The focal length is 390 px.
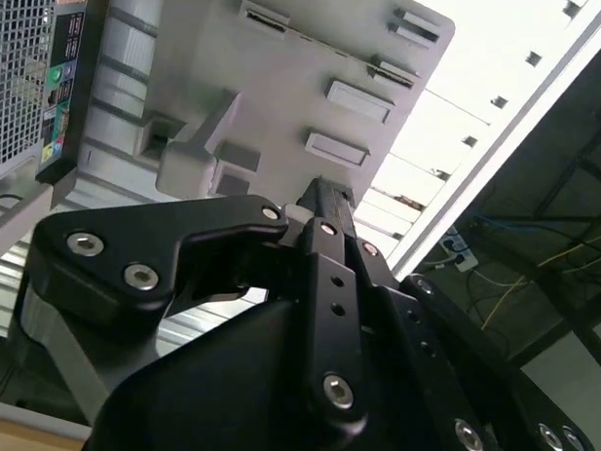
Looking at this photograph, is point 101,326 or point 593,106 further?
point 593,106

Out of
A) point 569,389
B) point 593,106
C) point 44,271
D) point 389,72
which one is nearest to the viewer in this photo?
point 44,271

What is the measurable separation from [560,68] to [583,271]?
54.59 inches

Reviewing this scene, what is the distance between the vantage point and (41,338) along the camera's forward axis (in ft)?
0.250

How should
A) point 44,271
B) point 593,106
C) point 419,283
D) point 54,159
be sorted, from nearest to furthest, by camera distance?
point 44,271, point 419,283, point 54,159, point 593,106

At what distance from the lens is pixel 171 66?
0.315 metres

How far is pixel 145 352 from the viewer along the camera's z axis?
7.3 cm

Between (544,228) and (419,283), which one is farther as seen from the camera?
(544,228)

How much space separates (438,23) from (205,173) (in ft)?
0.697

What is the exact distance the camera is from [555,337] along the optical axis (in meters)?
1.585

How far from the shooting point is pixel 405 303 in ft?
0.326

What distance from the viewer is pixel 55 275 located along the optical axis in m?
0.068

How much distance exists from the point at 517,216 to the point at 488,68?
1136 mm

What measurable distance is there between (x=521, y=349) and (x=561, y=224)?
678 millimetres

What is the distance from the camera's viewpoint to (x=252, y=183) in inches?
14.62

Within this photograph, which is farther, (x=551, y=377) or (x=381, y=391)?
(x=551, y=377)

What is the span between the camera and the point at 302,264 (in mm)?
103

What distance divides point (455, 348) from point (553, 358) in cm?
185.8

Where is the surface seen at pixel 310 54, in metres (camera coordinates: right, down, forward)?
(0.008, -0.137, 0.306)

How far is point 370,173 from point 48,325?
0.319m

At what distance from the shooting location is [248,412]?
63 mm

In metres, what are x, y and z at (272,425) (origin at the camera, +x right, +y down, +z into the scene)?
(-0.005, 0.033, 0.063)

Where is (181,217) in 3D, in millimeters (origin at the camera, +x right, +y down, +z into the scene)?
(-29, -2, 95)
